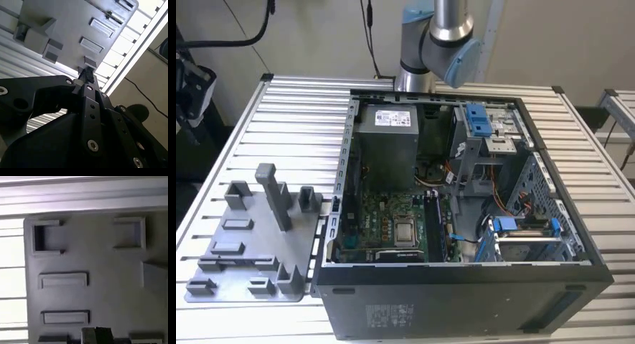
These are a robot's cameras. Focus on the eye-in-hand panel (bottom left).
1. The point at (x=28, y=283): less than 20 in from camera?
Yep.
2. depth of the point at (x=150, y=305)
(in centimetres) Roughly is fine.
37 cm.
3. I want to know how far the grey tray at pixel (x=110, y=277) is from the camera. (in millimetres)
362 mm.
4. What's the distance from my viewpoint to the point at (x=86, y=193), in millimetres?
364 mm.
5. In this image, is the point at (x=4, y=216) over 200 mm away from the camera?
Yep.
